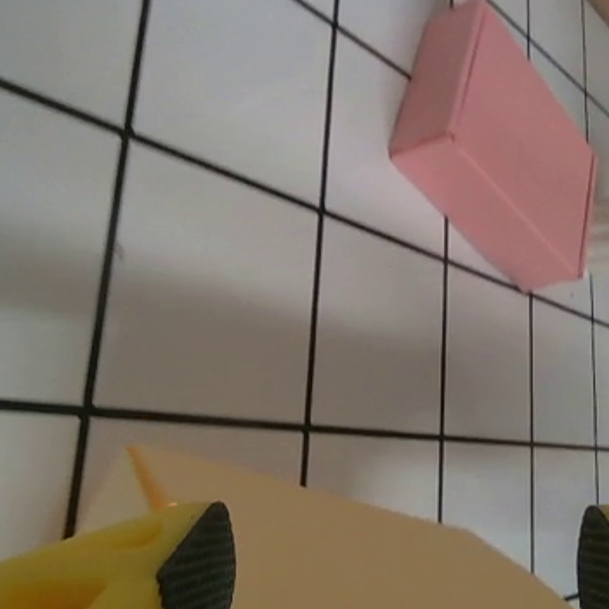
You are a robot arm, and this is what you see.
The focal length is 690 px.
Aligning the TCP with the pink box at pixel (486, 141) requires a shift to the right.
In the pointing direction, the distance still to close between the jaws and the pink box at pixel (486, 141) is 12 in.
